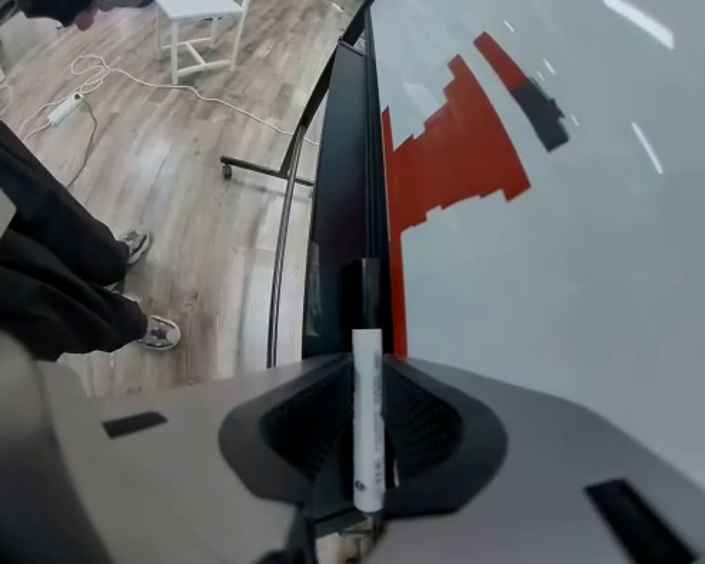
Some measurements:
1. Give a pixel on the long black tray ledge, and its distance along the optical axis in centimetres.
(336,199), 12.9 cm
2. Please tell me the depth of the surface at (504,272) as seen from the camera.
7.0 cm.
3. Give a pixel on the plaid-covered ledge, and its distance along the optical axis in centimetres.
I can't find the plaid-covered ledge in this picture.
